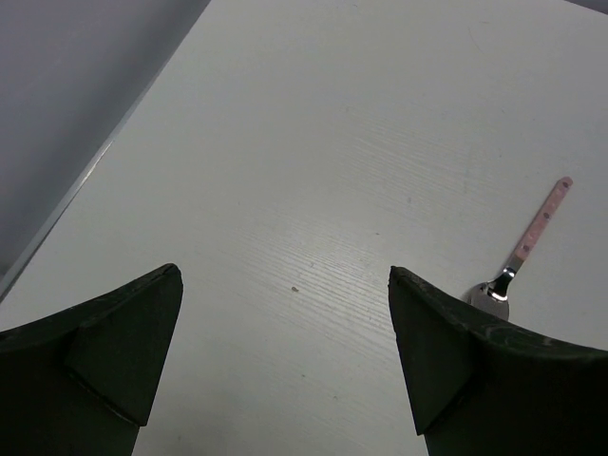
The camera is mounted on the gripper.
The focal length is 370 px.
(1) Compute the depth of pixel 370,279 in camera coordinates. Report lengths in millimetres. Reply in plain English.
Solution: Measured from the camera, pixel 370,279 is 368 mm away.
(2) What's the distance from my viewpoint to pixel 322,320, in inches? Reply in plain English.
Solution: Relative to the camera, pixel 322,320 sits at a depth of 14.0 in.
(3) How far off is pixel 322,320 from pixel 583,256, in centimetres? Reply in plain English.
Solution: The segment joining pixel 583,256 and pixel 322,320 has a length of 27.8 cm.
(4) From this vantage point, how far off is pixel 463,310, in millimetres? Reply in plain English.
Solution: Along the camera's viewing axis, pixel 463,310 is 96 mm out.
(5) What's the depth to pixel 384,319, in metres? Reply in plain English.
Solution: From the viewpoint of this photo, pixel 384,319 is 0.357 m away.
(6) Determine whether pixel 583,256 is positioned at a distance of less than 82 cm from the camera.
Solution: yes
